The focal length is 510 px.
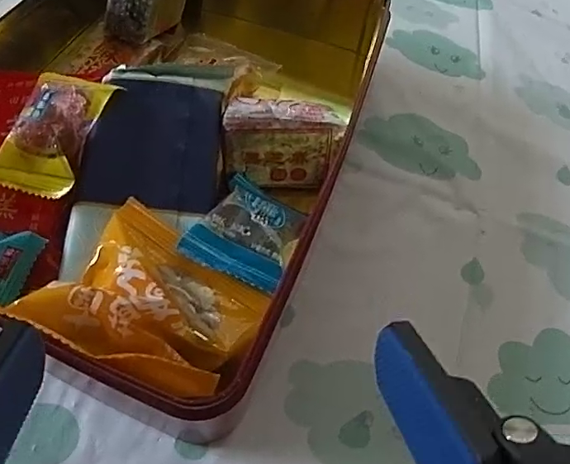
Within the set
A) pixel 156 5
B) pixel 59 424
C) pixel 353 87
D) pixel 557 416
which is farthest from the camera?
pixel 353 87

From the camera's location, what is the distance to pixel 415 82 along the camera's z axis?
0.941 feet

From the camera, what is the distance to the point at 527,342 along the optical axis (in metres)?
0.201

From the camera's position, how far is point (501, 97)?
0.291 m

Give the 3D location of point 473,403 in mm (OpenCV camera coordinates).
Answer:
(36, 32, 88)

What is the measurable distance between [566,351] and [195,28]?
0.269 m

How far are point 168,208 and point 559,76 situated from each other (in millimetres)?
298

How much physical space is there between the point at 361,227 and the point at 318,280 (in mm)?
34

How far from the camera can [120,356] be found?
130 mm

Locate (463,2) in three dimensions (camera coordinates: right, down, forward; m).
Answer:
(0.147, -0.174, 0.355)

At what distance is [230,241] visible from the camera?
0.574 feet

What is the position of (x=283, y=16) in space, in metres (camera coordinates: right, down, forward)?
(0.002, -0.128, 0.285)

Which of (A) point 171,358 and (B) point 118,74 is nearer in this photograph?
(A) point 171,358

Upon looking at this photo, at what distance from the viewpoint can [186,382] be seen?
0.131 metres

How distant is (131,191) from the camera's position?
18.2cm

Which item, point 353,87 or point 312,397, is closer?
point 312,397

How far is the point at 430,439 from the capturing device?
90 mm

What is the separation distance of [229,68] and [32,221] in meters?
0.111

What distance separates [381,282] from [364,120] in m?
0.095

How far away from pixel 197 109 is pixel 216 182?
0.107 ft

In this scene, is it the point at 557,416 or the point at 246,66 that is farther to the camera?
the point at 246,66

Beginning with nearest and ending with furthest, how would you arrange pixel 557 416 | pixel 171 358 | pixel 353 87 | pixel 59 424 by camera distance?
pixel 171 358 → pixel 59 424 → pixel 557 416 → pixel 353 87

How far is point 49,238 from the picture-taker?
0.179 m
